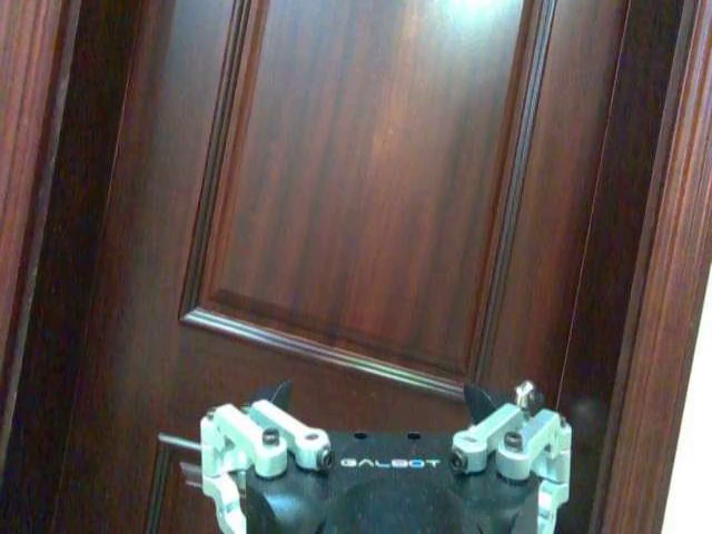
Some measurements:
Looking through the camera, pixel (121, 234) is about 18.1 inches away.
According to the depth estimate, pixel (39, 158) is 14.2 inches from the camera.
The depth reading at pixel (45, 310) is 15.2 inches.
